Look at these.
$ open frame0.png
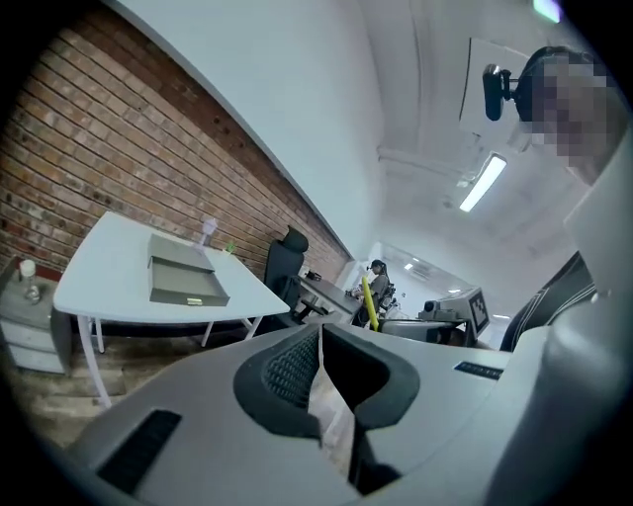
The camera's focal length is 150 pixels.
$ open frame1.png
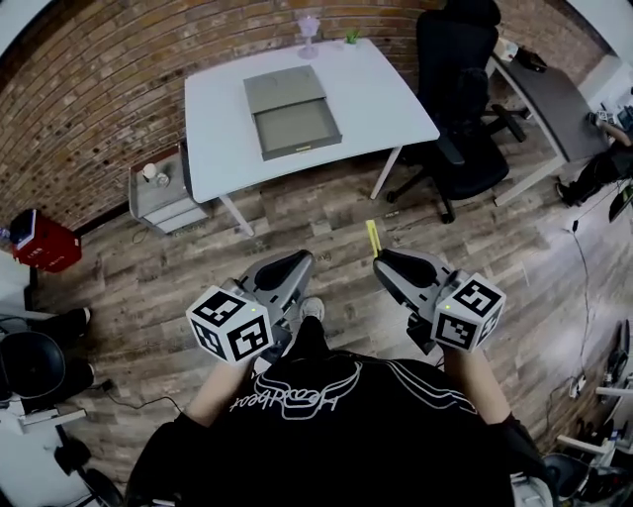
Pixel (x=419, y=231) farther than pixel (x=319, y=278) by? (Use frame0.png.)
0.96 meters
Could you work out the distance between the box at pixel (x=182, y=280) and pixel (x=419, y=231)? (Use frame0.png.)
3.84 meters
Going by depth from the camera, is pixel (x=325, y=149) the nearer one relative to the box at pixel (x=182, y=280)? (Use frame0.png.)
no
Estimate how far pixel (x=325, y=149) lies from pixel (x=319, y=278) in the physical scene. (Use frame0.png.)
1.55 meters
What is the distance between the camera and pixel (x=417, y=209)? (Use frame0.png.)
2.91 meters
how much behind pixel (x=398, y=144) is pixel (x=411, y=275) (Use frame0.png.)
2.27 meters
